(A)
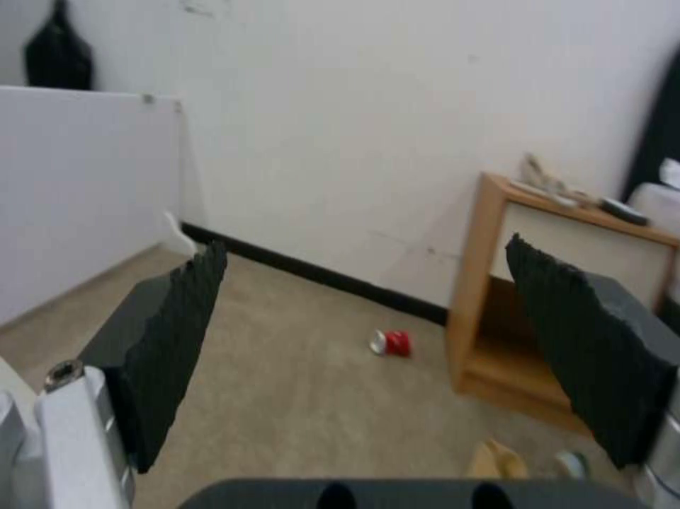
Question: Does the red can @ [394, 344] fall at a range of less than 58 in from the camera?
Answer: Yep.

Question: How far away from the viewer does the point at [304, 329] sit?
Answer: 41.5 in.

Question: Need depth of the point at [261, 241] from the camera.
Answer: 52.4 in.

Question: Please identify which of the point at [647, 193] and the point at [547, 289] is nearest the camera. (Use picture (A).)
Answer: The point at [547, 289].

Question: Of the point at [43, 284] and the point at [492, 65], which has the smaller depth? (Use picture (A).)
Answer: The point at [43, 284].

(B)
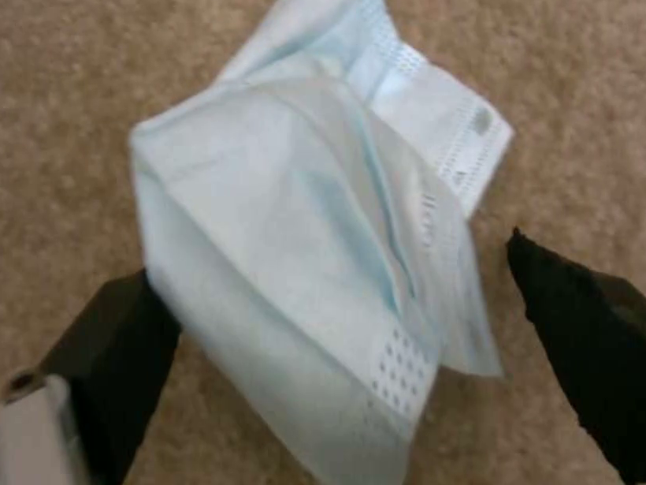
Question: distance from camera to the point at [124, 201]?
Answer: 5.0 in.

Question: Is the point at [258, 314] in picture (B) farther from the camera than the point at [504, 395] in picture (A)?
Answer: Nope.

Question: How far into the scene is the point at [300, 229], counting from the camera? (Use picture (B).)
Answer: 3.7 in.

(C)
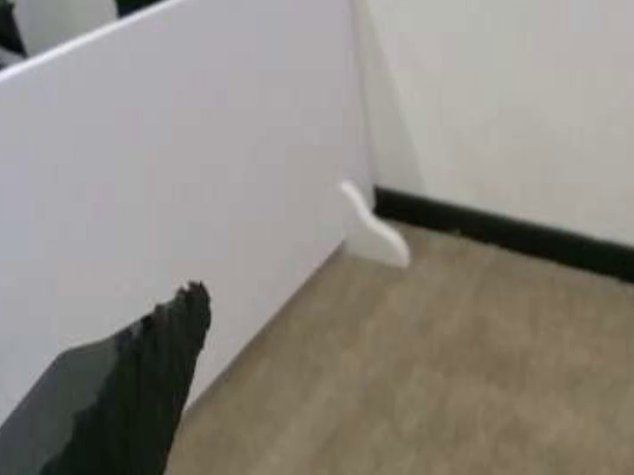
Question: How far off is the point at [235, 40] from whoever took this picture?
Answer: 33.6 in.

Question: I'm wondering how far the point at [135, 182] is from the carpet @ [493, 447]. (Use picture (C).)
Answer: 20.3 in.

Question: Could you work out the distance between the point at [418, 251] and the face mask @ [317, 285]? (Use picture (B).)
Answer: 1.3 in.

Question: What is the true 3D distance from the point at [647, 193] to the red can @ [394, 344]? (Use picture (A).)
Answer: 30.3 in.

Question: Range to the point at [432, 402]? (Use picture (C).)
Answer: 30.8 in.

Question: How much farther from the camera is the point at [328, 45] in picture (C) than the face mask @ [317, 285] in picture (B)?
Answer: 35.8 in.

